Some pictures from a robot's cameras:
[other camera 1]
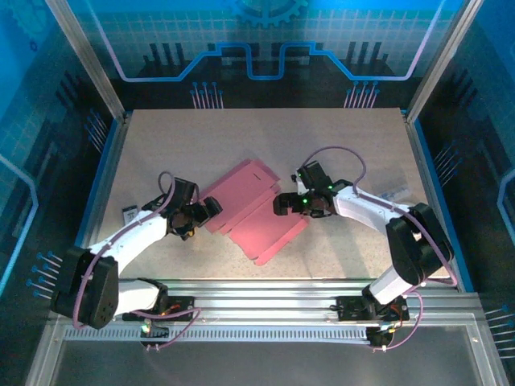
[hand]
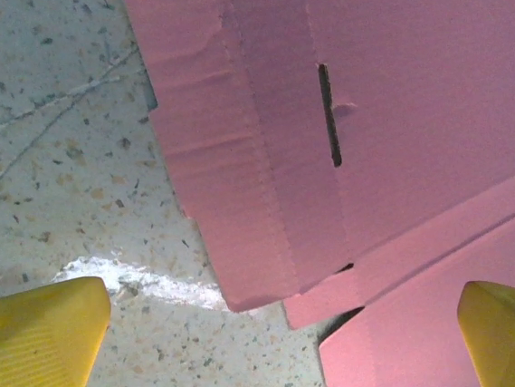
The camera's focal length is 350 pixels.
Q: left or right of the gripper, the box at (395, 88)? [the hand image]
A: Hmm, right.
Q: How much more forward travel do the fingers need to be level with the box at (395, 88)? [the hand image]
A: That'd be 81 millimeters.
